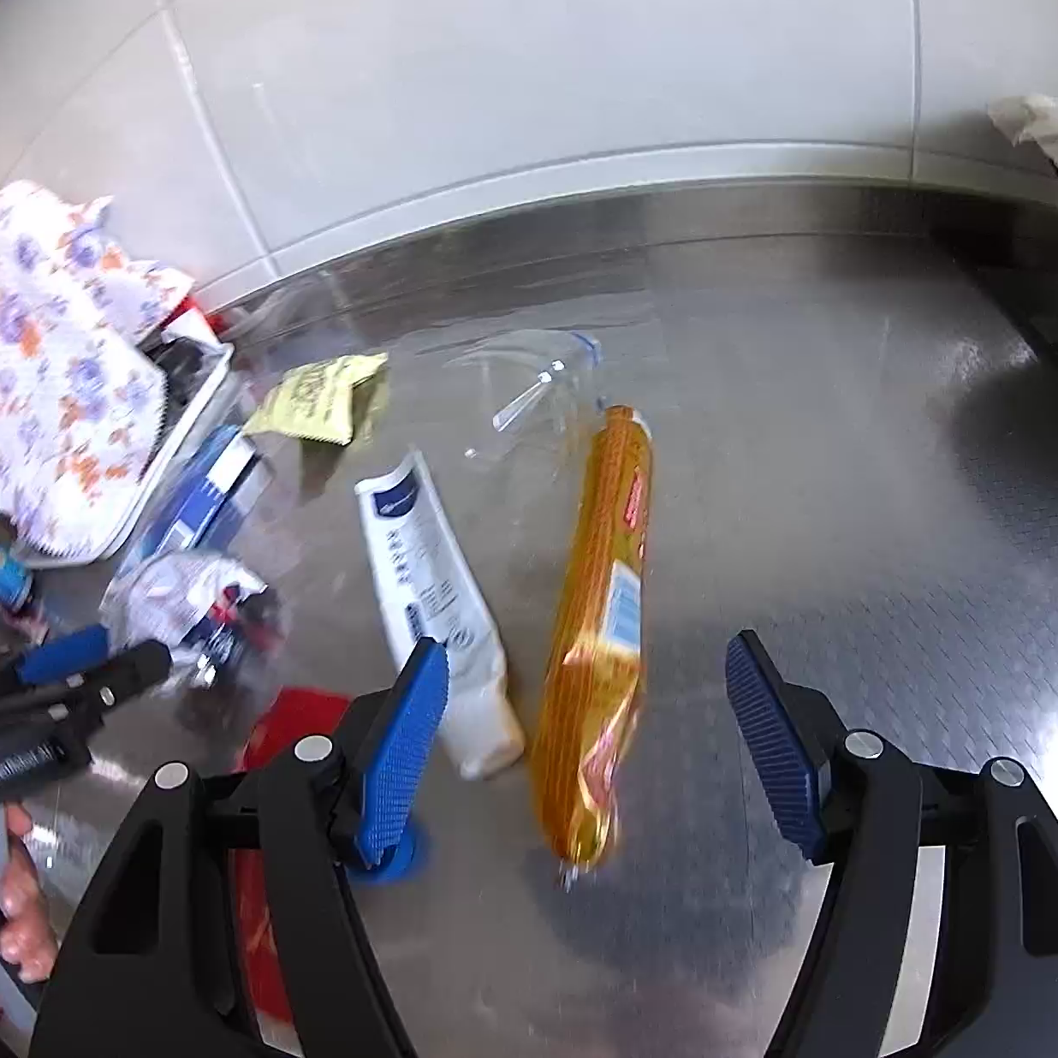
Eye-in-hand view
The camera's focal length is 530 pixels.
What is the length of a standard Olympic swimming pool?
50 metres
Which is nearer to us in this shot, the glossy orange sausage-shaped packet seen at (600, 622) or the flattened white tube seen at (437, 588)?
glossy orange sausage-shaped packet
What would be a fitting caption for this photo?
A gripper with ridged pads reaches over a shiny metal counter scattered with packets and other small items.
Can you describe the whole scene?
A black gripper with blue pads is open above a shiny metal counter in front of pale tiles. Between and beyond its jaws are a long shiny orange packet, a white tube, a clear plastic item and a small yellow packet. The left side is cluttered with a floral cloth, a blue box and other things, along with part of a hand and another black and blue tool.
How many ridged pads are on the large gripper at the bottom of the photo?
There are two ridged pads, one on each jaw.
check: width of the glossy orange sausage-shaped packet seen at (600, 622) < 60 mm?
Yes.
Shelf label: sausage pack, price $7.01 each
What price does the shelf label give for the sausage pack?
$7.01
